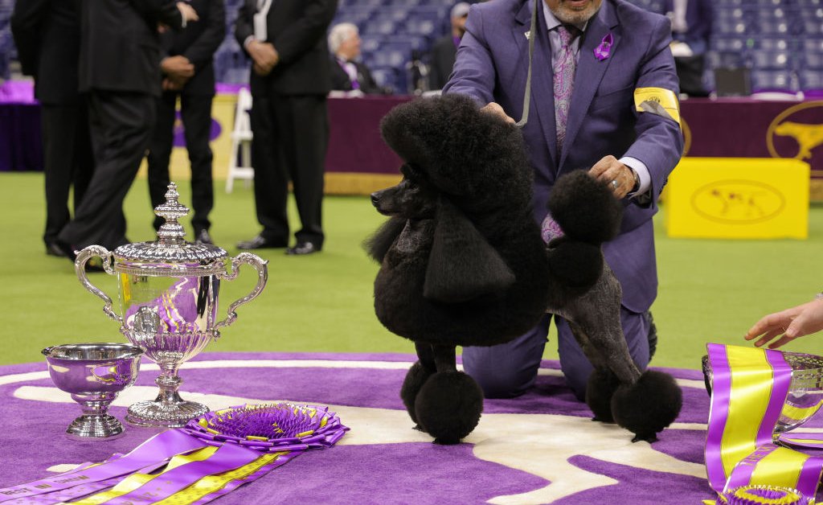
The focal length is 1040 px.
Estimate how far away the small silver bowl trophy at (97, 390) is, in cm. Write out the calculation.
Opposite edges: (41, 352), (142, 352)
True size ≈ 21.4 cm
Size in the image = 142 - 41 = 101 px
Depth = focal length * true size / size in the image = 1040 * 21.4 / 101 = 220.4 cm
